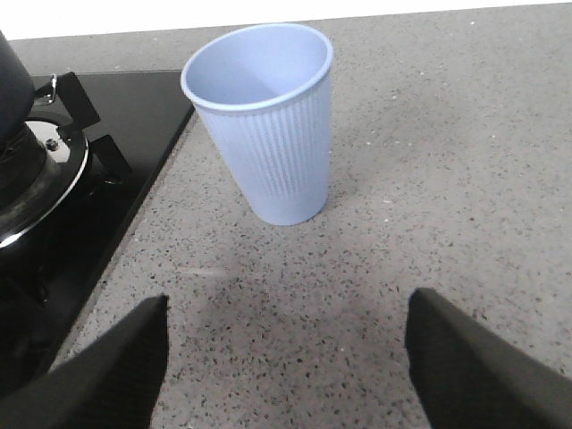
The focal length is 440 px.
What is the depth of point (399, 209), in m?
0.288
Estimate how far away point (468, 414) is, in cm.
8.4
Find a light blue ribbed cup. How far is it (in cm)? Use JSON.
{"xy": [264, 125], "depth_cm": 21.6}
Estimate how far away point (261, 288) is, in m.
0.264
